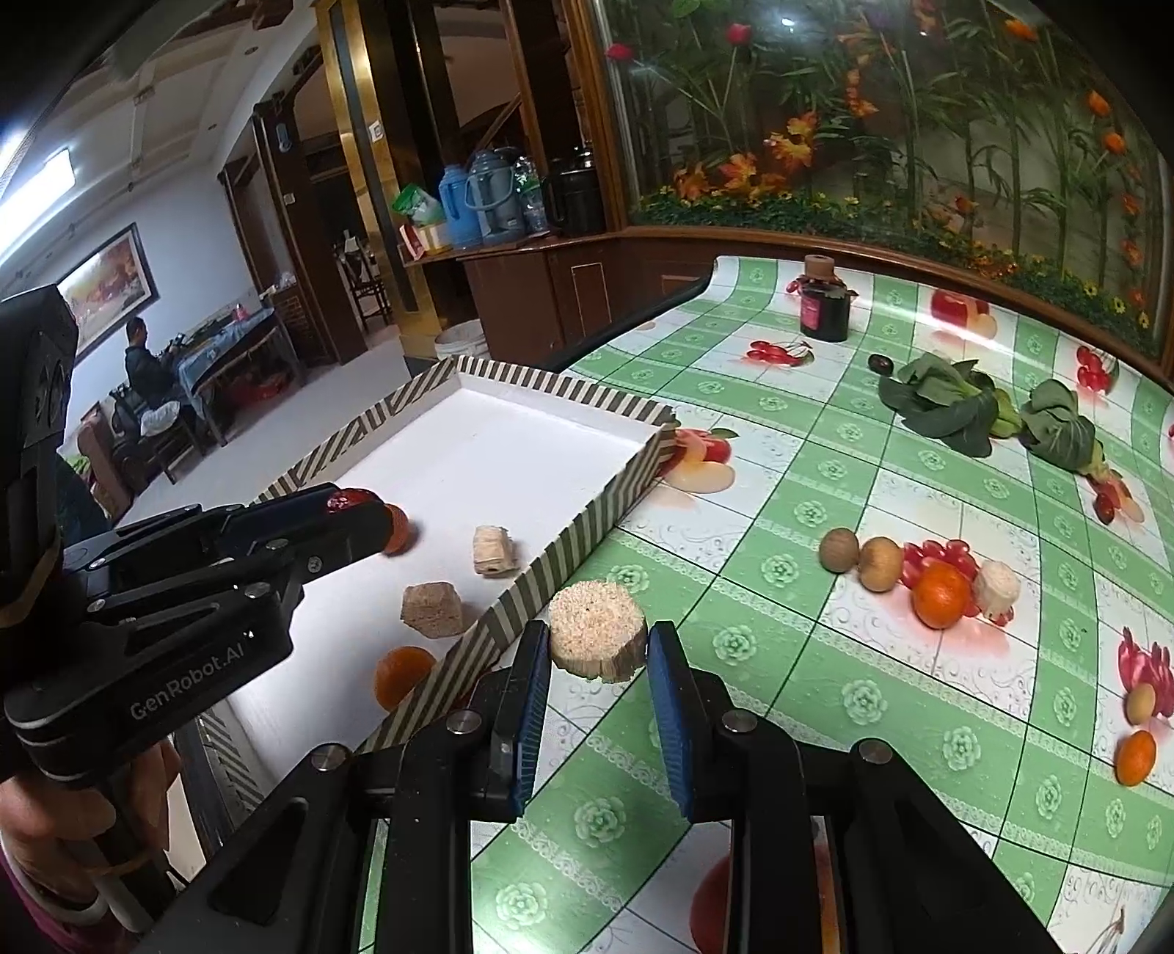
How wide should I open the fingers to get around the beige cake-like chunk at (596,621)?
Best guess: 25 mm.

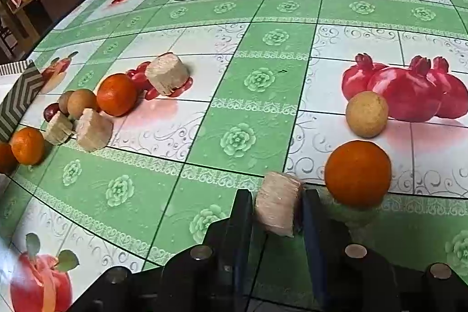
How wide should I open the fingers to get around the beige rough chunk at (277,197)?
Best guess: 17 mm.

